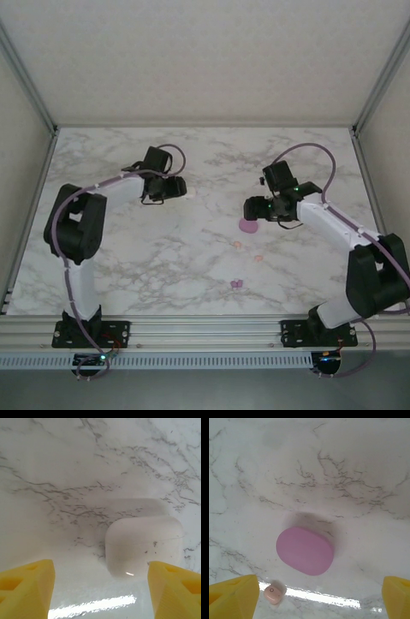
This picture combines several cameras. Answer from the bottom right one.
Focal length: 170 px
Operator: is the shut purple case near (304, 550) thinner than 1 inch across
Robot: No
